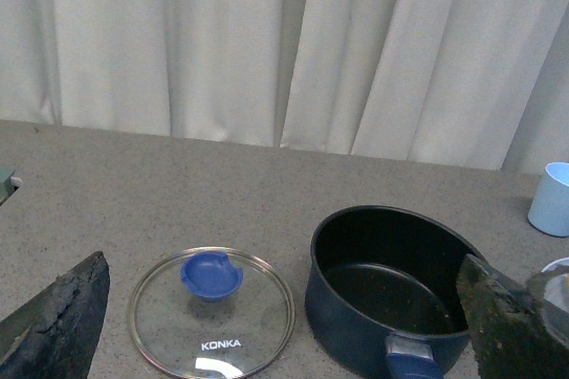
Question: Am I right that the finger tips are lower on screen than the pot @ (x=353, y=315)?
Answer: No.

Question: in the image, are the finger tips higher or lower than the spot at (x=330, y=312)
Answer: In the image, the finger tips appear higher than the spot at (x=330, y=312).

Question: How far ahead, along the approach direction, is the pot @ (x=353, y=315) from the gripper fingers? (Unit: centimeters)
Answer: About 16 cm along the axis.

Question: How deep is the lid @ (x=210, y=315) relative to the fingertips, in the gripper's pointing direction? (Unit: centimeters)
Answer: Roughly 22 cm ahead of the tips.

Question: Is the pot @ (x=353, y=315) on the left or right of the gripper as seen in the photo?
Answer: The answer is right.

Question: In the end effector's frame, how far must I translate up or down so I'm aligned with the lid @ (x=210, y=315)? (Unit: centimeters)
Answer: Shift 25 cm down.

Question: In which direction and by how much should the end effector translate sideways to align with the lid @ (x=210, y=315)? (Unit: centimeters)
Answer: That's 4 cm left.

